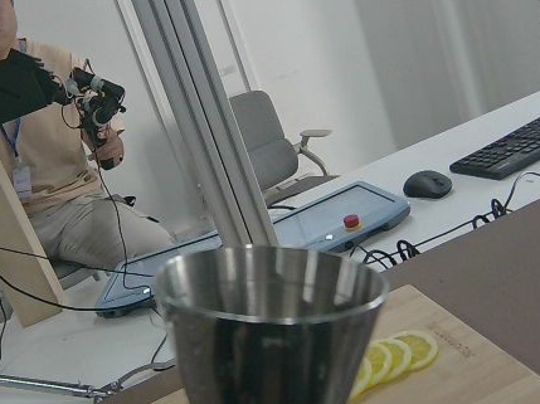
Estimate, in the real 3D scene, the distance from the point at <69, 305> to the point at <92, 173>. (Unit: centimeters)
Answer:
59.1
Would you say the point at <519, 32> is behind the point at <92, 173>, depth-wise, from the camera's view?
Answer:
yep
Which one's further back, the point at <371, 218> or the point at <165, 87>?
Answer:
point at <371, 218>
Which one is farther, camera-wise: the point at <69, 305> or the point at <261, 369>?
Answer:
point at <69, 305>
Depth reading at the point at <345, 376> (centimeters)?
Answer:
22.8
